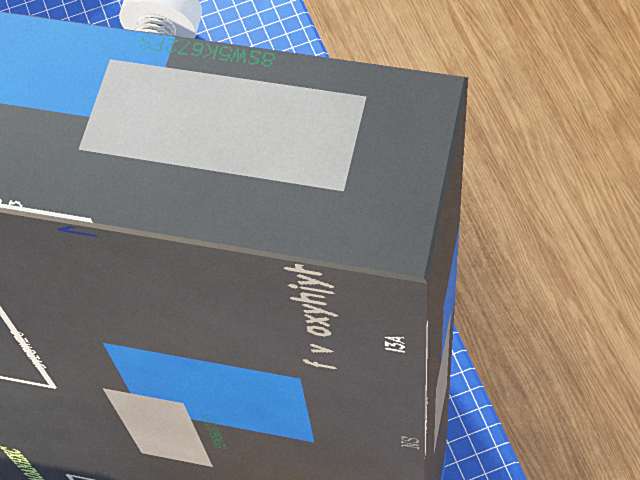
nearer the camera, the surface at (232, 469) or the surface at (343, 233)	The surface at (343, 233)
more distant: the surface at (12, 475) or the surface at (110, 433)	The surface at (12, 475)
the surface at (45, 419) distance from lens	0.41 meters
the surface at (140, 474) z-depth	0.44 meters
spatial distance the surface at (232, 469) to the surface at (110, 433)	0.04 meters
the surface at (119, 477) distance from lens	0.45 meters
